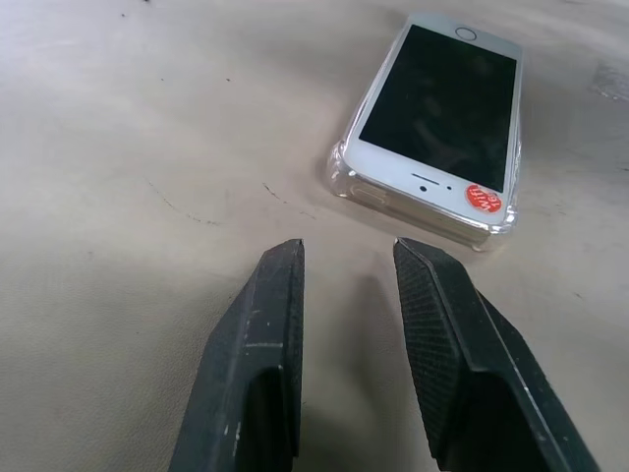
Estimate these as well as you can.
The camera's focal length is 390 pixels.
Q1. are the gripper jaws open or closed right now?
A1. the gripper jaws are open, with a gap between them.

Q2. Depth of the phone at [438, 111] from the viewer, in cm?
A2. About 14.0 cm.

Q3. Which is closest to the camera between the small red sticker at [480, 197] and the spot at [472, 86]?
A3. The small red sticker at [480, 197].

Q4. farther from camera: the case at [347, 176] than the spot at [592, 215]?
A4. No.

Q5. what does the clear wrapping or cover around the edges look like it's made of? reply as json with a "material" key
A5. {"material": "clear plastic"}

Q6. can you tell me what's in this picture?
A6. a white smartphone with a red sticker and a clear cover lies on a pale, scuffed surface, with two dark gripper jaws reaching in from the bottom.

